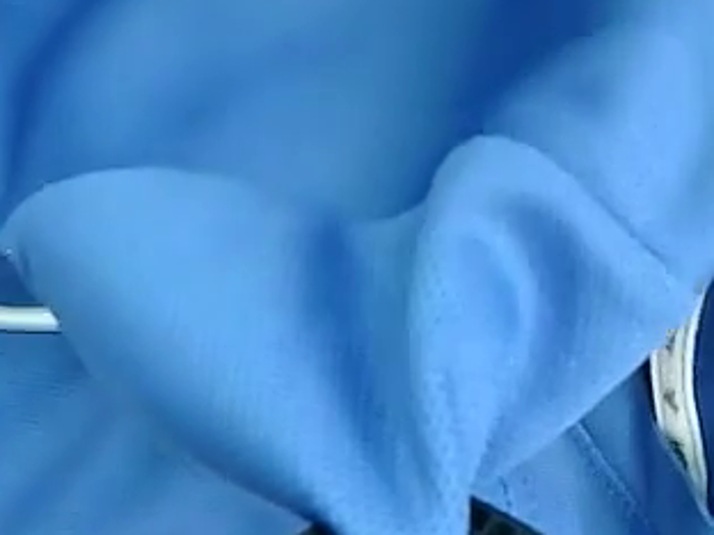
**How distant is the surface at (307,508) from the surface at (365,515)? Use a full sentence.**
The direct distance between the surface at (365,515) and the surface at (307,508) works out to 0.7 cm.

**Range to the surface at (365,515)? Use a full sentence.**
The distance between the lens and the surface at (365,515) is 11.6 cm.

**depth from camera for the surface at (307,508)
Use a full sentence.**
The surface at (307,508) has a depth from the camera of 11.8 cm.

